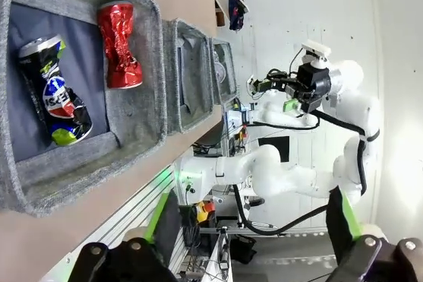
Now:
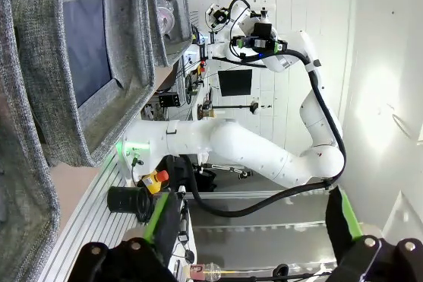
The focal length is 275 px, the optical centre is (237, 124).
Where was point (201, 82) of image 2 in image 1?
[243, 147]
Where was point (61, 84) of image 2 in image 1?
[171, 78]
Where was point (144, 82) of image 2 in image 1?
[206, 109]
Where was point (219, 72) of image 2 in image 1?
[259, 139]
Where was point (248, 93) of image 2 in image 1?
[287, 160]
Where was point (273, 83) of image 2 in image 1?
[311, 152]
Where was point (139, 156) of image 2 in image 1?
[192, 184]
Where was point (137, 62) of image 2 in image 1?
[202, 95]
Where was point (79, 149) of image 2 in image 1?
[175, 117]
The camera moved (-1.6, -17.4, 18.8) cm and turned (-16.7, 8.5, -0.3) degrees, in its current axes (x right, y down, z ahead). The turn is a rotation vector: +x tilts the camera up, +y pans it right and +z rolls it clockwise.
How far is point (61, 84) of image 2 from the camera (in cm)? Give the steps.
Same point in image 1: (171, 78)
Lens distortion: too large to triangulate
Depth ≈ 21.9 cm
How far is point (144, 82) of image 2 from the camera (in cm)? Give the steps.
Same point in image 1: (206, 109)
Lens distortion: too large to triangulate
Depth ≈ 50.3 cm
